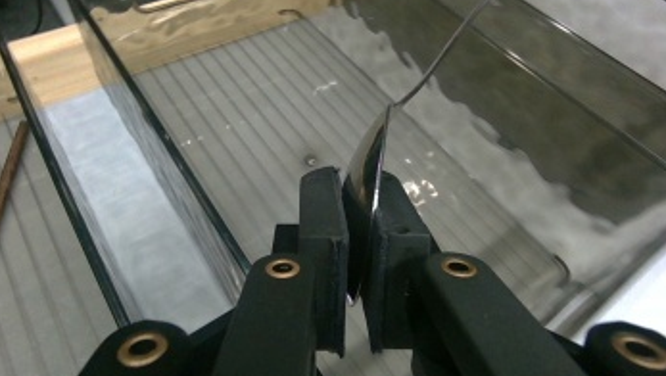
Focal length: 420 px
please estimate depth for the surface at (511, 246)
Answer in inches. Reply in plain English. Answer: The camera sees the surface at (511, 246) at a depth of 8.8 in.
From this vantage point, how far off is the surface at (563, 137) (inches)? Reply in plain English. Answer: The distance between the camera and the surface at (563, 137) comes out to 7.5 in.
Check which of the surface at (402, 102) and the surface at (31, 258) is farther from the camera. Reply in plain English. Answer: Comparing the surface at (402, 102) with the surface at (31, 258), the object at greater depth is the surface at (402, 102).
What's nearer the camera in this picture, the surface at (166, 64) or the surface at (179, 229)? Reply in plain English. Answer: Out of the surface at (166, 64) and the surface at (179, 229), closest to the camera is the surface at (179, 229).
